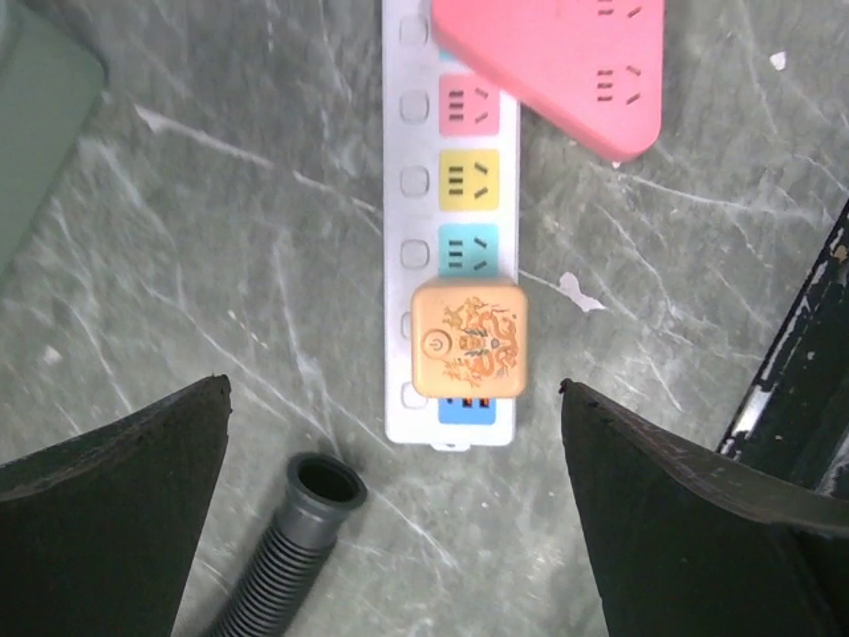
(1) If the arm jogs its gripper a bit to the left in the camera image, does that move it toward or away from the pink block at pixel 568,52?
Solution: away from
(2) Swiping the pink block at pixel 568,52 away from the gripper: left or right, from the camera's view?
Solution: right
